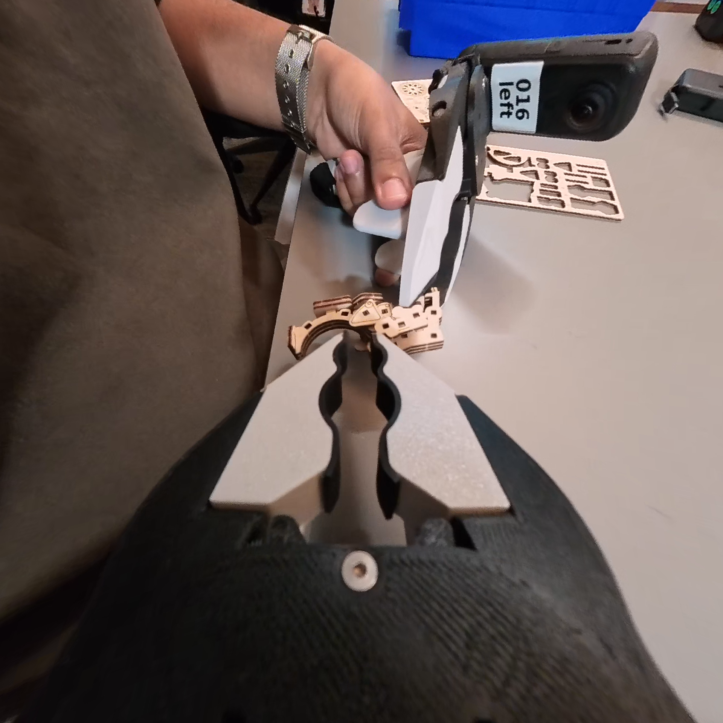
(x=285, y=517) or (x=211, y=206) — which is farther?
(x=211, y=206)

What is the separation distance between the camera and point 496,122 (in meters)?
0.210

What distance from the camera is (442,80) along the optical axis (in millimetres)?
190

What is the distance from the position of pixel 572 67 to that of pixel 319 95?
0.151m

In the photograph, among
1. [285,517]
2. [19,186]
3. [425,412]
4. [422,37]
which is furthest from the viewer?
[422,37]

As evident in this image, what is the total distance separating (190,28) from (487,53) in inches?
8.48

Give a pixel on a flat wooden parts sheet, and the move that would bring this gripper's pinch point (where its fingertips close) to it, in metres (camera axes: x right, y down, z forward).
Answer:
(555, 183), offset (0.182, -0.152, 0.131)

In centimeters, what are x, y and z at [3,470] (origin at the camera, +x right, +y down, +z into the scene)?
(-12.5, 3.8, 10.6)

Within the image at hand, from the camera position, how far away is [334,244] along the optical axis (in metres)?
0.243

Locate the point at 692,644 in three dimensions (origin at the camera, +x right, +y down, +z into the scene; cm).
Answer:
(14.7, 12.6, 13.5)

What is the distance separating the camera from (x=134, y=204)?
0.150m

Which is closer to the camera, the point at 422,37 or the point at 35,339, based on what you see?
the point at 35,339

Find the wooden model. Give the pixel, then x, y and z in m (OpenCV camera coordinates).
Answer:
(365, 324), at (0.002, -0.019, 0.154)

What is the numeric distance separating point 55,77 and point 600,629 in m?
0.234

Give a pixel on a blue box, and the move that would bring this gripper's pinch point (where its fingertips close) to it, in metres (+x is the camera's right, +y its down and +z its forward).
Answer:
(508, 23), offset (0.179, -0.397, 0.217)

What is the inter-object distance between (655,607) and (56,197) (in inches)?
12.42

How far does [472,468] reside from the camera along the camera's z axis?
0.235 ft

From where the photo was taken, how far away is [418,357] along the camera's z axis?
0.652 ft

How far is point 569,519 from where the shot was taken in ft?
0.201

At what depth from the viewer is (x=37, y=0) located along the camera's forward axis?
115 millimetres

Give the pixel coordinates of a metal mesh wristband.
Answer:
[293, 82]
